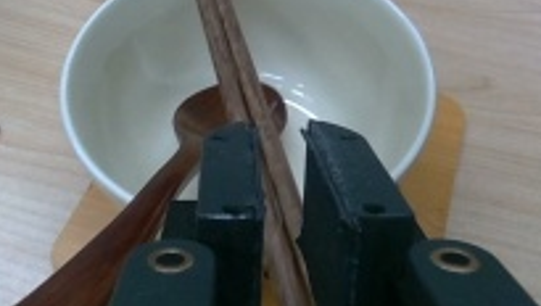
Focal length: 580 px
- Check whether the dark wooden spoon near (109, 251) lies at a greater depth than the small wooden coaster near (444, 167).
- No.
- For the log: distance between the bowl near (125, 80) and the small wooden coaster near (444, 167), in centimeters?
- 13.6 cm.
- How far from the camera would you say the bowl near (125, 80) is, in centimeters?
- 21.4 cm.
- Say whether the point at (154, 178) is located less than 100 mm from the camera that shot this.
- No.
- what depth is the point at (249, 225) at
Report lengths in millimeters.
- 75 mm.
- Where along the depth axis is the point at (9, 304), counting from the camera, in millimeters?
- 209 mm.
